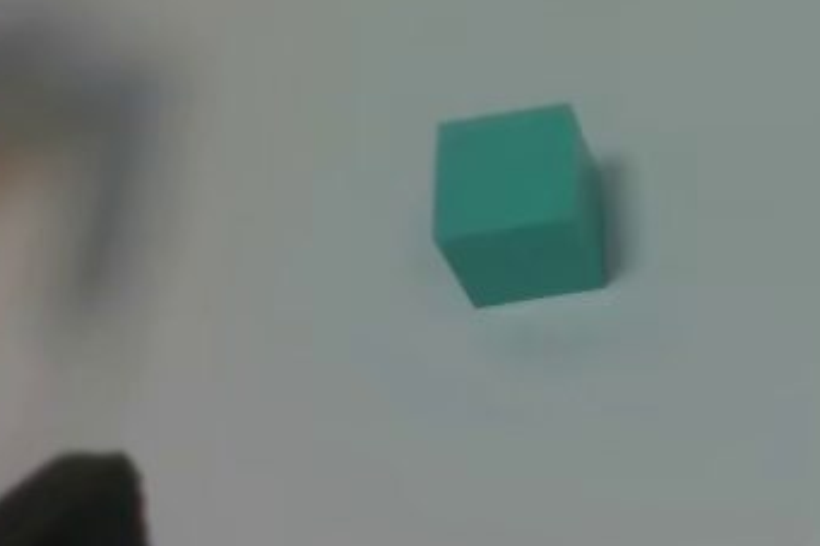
Which way, right or left, must a person slide the small matte teal-green cube located at (515, 174) in this image to put it in line with the gripper?
right
Would 0.19 m of travel straight ahead put the fingertips short of the small matte teal-green cube located at (515, 174)? Reply YES or NO.
YES
